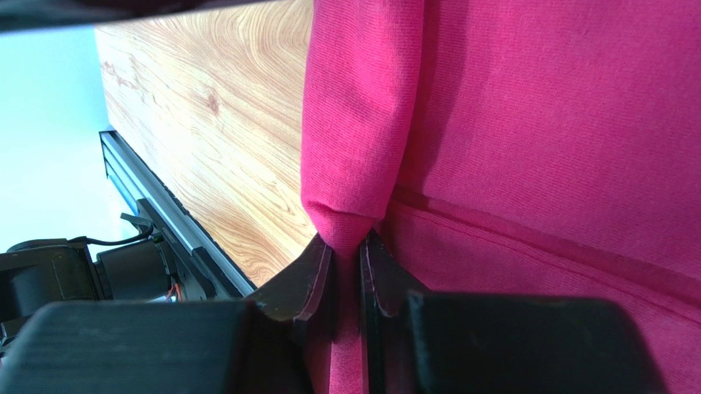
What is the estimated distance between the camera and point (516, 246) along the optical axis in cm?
10.3

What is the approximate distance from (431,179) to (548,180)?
3.5 cm

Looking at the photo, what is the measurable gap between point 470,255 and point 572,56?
61 millimetres

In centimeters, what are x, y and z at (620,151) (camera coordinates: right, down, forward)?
(6.1, -1.0, 8.1)

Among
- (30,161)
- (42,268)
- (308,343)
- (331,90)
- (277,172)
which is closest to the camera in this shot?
(308,343)

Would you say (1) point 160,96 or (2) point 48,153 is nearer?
(1) point 160,96

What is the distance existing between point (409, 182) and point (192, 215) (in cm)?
28.9

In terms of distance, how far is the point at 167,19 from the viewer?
0.886 ft

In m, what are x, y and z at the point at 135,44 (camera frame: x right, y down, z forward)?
(-0.207, -0.147, 0.341)

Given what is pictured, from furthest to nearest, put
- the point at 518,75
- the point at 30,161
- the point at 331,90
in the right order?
the point at 30,161
the point at 331,90
the point at 518,75

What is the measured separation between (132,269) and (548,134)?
0.37 m

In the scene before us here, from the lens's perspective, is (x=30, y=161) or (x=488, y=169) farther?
(x=30, y=161)

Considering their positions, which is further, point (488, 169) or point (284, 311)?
point (488, 169)

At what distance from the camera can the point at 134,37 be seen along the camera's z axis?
0.34 metres

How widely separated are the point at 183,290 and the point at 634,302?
36.6 cm

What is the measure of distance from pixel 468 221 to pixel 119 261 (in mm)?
350

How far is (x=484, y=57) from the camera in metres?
0.10

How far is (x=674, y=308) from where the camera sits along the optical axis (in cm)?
8.0

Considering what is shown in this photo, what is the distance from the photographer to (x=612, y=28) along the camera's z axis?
0.08 m

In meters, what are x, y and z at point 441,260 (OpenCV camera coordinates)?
(0.031, 0.021, 0.122)

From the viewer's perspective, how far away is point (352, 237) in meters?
0.12

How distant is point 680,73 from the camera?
0.237ft

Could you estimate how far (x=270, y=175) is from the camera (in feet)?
0.69
